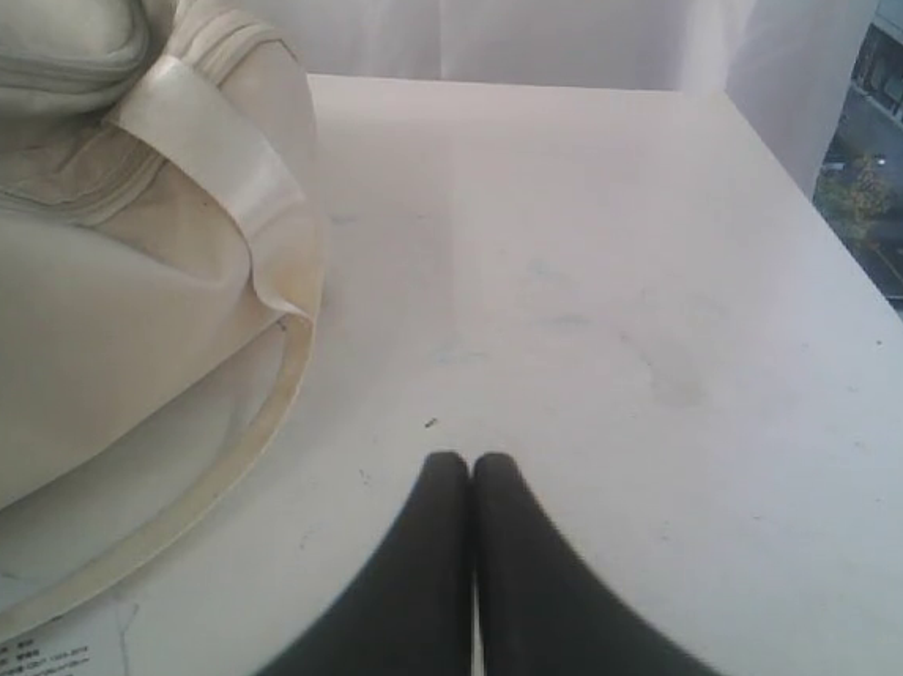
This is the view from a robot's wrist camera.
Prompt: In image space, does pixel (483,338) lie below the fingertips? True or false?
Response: False.

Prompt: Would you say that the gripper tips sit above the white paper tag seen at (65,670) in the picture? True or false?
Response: True.

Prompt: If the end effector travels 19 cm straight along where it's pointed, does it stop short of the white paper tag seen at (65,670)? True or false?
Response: False.

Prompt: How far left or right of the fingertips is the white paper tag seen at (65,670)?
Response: Left 12.8 cm.

